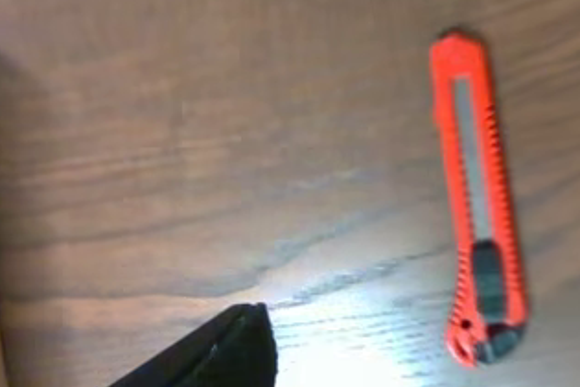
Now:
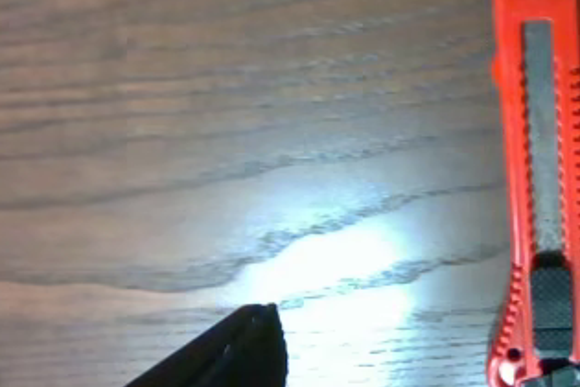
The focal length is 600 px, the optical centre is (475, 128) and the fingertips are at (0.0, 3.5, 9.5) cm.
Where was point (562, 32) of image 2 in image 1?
[477, 82]
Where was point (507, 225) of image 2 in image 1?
[451, 221]
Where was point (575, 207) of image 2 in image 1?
[498, 203]
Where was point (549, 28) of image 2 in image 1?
[468, 81]
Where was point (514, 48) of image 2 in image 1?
[447, 96]
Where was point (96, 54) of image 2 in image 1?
[166, 122]
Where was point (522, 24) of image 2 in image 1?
[450, 80]
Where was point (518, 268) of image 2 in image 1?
[462, 253]
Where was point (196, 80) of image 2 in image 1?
[233, 136]
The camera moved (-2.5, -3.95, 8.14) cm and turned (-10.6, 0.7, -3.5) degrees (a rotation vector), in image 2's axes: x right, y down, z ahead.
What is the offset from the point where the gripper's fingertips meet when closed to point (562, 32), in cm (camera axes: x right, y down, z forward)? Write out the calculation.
In image 1: (477, 82)
Lens distortion: small
Without the rotation = (477, 82) rotated by (10.6, -0.7, 3.5) degrees = (476, -33)
Shift in x = 476 - 562 = -86 px
Pixels from centre = 476 - 475 = 1 px
Depth = (focal length * move right - pixels from centre * move ahead) / shift = (600 * (-2.5) - 1 * 8.14) / (-86) = (-1500 - 8.14) / (-86) = -1508.14 / (-86) = 17.5 cm
Right of the camera = (x - centre x) * depth / focal length = (562 - 475) * 17.5 / 600 = 2.5 cm
Down from the camera = (y - centre y) * depth / focal length = (32 - 128) * 17.5 / 600 = -2.8 cm
From the fingertips = (right, down, depth) - fingertips = (2.5, -2.8, 17.5) - (0.0, 3.5, 9.5) = (2.5, -6.3, 8.0) cm
Would closing now pinch that exact spot? no
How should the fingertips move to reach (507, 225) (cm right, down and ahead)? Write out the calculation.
In image 1: (451, 221)
Lens distortion: small
Without the rotation = (451, 221) rotated by (10.6, -0.7, 3.5) degrees = (442, 108)
Shift in y = 108 - 225 = -117 px
Pixels from centre = 108 - 128 = -20 px
Depth = (focal length * move down - pixels from centre * move ahead) / shift = (600 * (-3.95) - (-20) * 8.14) / (-117) = (-2370 - (-162.8)) / (-117) = -2207.2 / (-117) = 18.9 cm
Right of the camera = (x - centre x) * depth / focal length = (507 - 475) * 18.9 / 600 = 1.0 cm
Down from the camera = (y - centre y) * depth / focal length = (225 - 128) * 18.9 / 600 = 3.1 cm
From the fingertips = (right, down, depth) - fingertips = (1.0, 3.1, 18.9) - (0.0, 3.5, 9.5) = (1.0, -0.4, 9.4) cm
Would closing now pinch that exact spot? no
